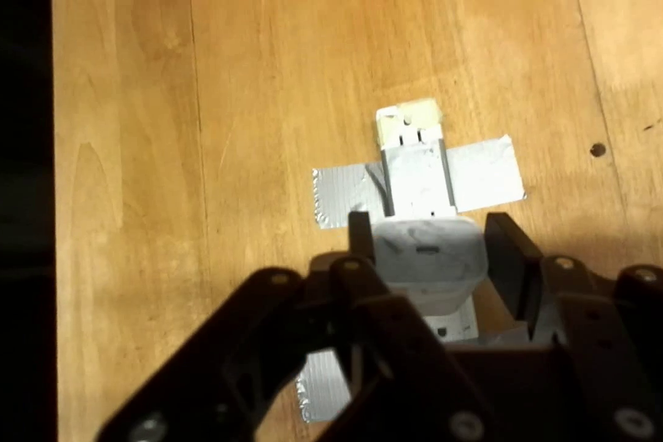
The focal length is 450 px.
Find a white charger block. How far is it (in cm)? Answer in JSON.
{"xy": [431, 255], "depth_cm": 16.1}
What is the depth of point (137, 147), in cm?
39.7
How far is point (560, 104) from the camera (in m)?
0.319
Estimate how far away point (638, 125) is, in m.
0.304
